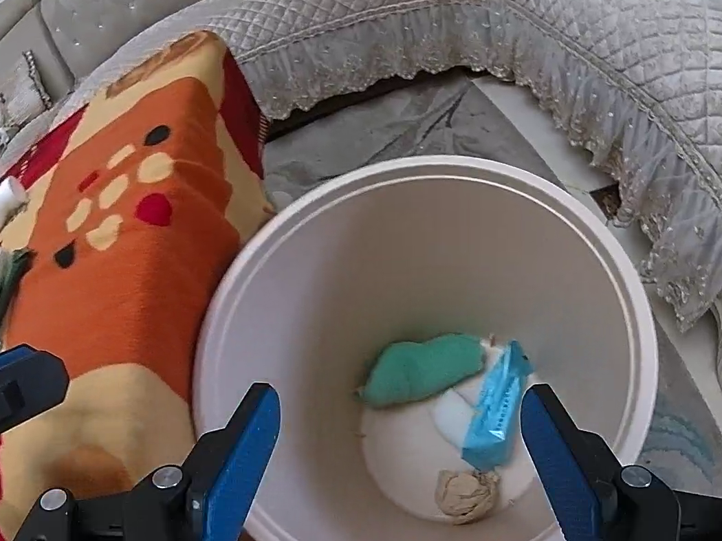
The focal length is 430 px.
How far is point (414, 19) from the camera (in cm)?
90.2
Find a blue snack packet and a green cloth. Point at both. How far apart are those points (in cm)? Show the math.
Blue snack packet: pixel (497, 407), depth ≈ 39.0 cm
Green cloth: pixel (425, 370), depth ≈ 42.5 cm
Gap in the image plane ≈ 7.5 cm
Depth gap = 42.5 - 39.0 = 3.5 cm
Total distance = √(gap in the image plane² + depth gap²) = √(7.5² + 3.5²) = 8.3 cm
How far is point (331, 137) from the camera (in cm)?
105.0
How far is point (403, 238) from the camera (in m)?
0.33
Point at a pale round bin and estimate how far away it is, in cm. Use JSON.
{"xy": [225, 318], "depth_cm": 25.7}
